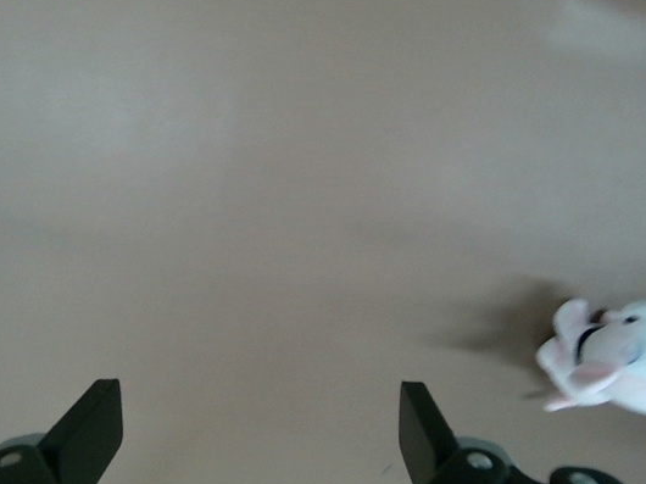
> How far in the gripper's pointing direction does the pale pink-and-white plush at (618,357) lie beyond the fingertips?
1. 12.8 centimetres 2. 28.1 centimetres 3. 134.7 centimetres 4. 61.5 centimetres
2.
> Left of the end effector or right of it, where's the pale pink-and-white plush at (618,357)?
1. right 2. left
1.
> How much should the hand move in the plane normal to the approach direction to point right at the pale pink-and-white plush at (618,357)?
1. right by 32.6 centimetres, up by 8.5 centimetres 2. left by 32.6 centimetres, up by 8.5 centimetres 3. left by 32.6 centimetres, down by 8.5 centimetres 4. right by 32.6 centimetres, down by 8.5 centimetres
4.
